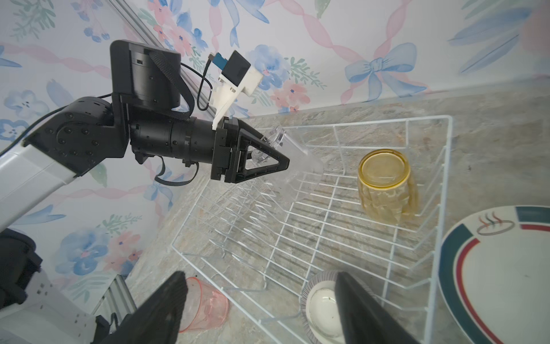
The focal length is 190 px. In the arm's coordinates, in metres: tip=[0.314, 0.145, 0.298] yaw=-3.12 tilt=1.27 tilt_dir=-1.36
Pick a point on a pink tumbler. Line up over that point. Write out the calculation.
Pink tumbler: at (207, 304)
Where the gripper would land: (363, 334)
Error right in the picture ≈ -0.238 m
Error up in the picture ≈ 0.048 m
Picture right, in the arm's axes = (cos(yaw), sin(yaw)) = (cos(-3.12), sin(-3.12)) = (-1.000, -0.022)
Picture up, in the arm's axes = (-sin(yaw), cos(yaw)) = (0.022, -1.000)
Move = error right × picture right + error up × picture up = -0.238 × (-1.000, -0.022) + 0.048 × (0.022, -1.000) = (0.239, -0.043) m
Target = tip + move = (0.314, 0.145) + (0.239, -0.043) = (0.553, 0.102) m
Length of the move = √(0.239² + (-0.043)²) = 0.243 m
Lined up already (within 0.02 m)? 0.243 ≥ 0.02, so no
